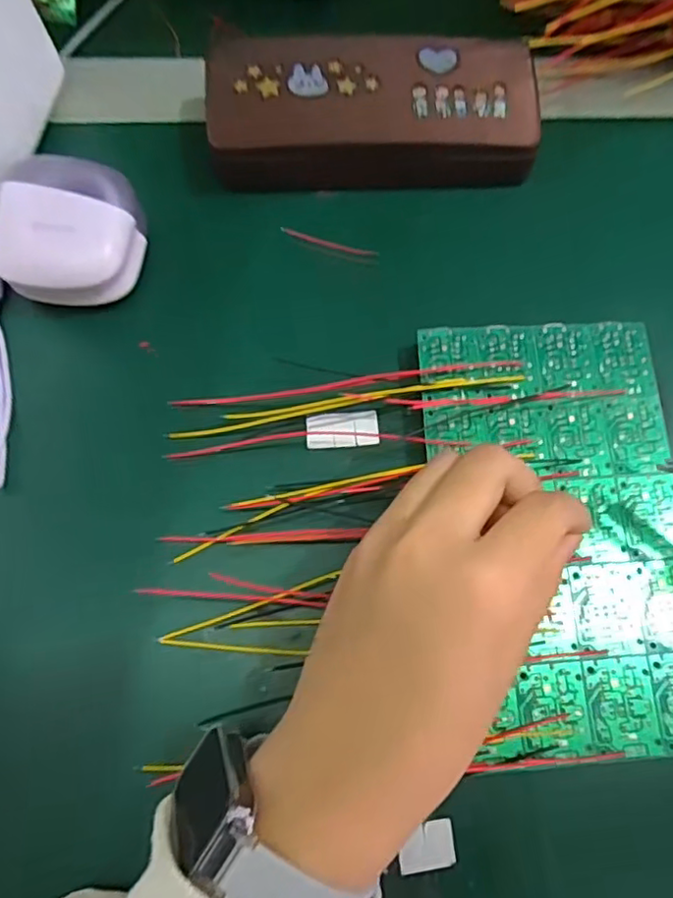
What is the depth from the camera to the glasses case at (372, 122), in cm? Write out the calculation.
Edges: (204, 112), (539, 112)
Physical span parallel to the image plane ≈ 15.9 cm
Span in the image = 539 - 204 = 335 px
Focal length ≈ 610 px
Distance = focal length * physical span / span in the image = 610 * 15.9 / 335 = 29.0 cm
